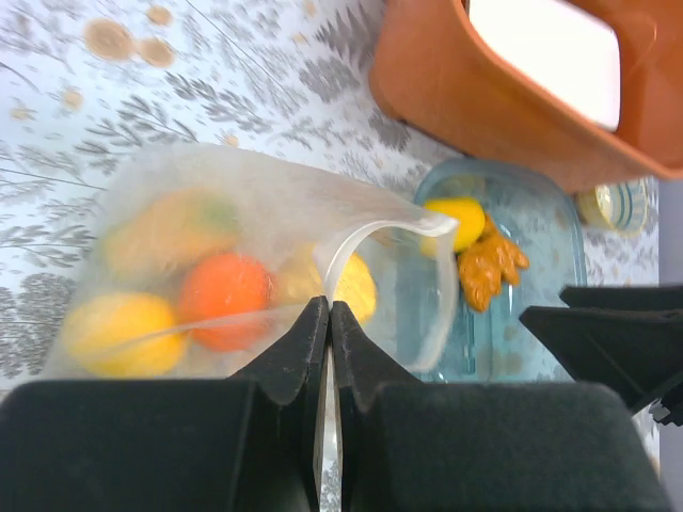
Query: Tell me the distance from the viewpoint to pixel (375,109). [mm] Answer in JSON.
Result: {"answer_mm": 494}
Query: Of pixel (190,51) and pixel (603,68), which has the smaller depth? Answer in JSON.
Result: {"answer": "pixel (190,51)"}
Query: Compare the depth of pixel (79,254) and pixel (292,63). Which is farther? Answer in JSON.
Result: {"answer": "pixel (292,63)"}
Query: Depth estimate for pixel (126,129), please. [mm] Answer in JSON.
Result: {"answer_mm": 373}
